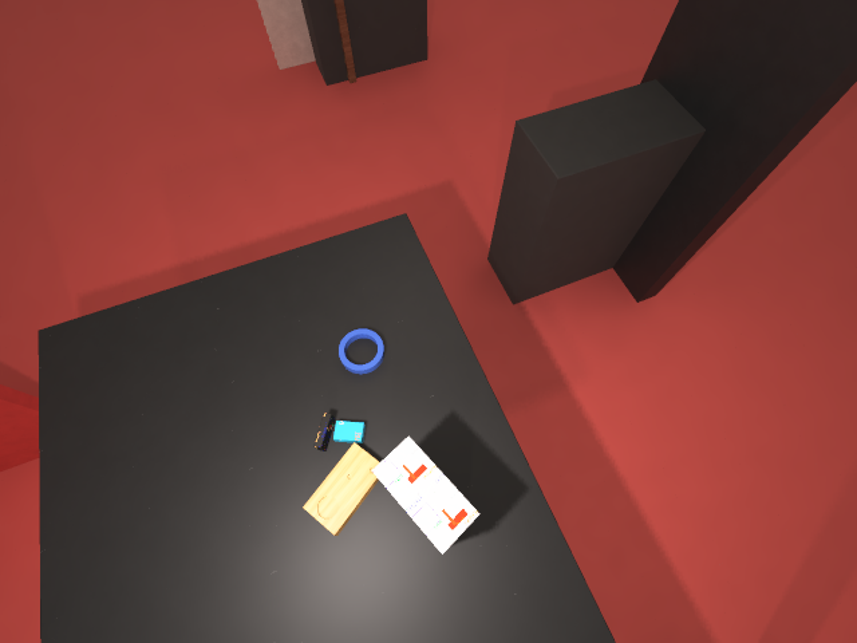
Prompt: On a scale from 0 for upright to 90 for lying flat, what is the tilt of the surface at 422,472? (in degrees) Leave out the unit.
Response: 90

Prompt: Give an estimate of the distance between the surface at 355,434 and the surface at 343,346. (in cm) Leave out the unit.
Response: 20

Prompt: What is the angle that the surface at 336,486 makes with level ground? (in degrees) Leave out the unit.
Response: 0

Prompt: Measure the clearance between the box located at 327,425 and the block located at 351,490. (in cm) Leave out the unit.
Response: 4

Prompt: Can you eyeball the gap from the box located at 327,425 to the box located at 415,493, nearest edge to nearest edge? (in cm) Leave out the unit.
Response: 14

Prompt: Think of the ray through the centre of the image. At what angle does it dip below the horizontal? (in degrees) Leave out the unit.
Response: 64

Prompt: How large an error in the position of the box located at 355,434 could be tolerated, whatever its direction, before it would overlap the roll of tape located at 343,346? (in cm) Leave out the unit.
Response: 11

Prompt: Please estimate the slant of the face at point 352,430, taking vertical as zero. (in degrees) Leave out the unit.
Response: 90

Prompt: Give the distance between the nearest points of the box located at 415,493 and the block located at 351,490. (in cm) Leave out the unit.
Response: 2

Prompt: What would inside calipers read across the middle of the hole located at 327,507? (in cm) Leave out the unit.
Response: 4

